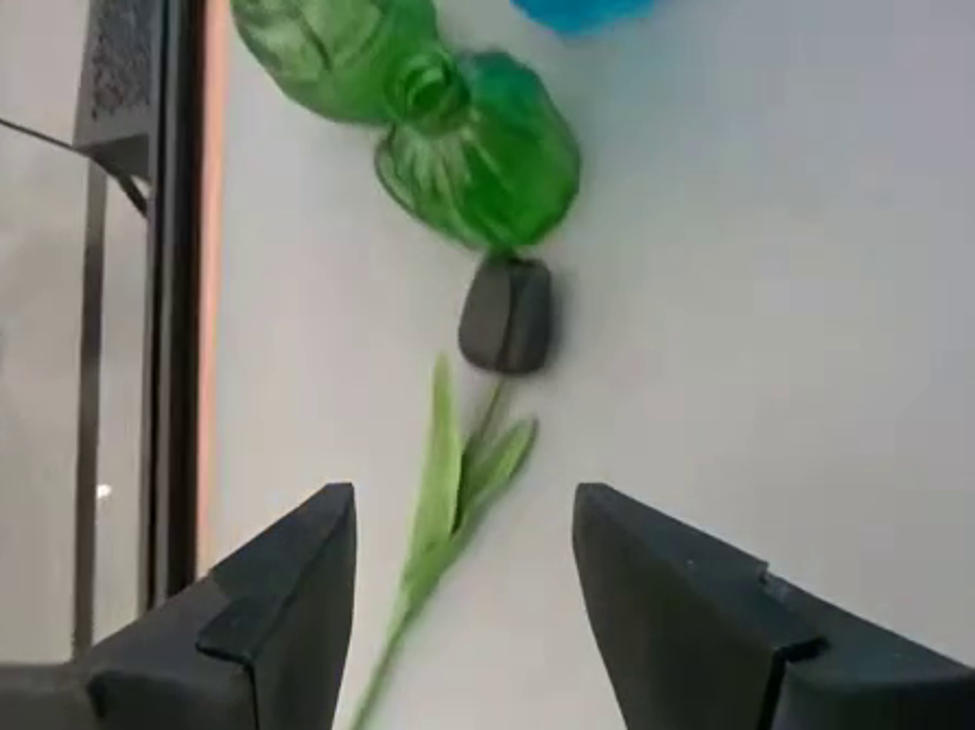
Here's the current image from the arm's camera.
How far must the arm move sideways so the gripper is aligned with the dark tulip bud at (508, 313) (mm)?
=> My estimate is 25 millimeters right.
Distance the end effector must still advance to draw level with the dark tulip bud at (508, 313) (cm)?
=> Something like 15.6 centimeters.
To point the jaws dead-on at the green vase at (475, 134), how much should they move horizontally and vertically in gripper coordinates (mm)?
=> Move the gripper 11 millimeters right and 58 millimeters up.
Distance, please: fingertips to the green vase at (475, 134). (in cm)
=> Something like 17.1 centimeters.
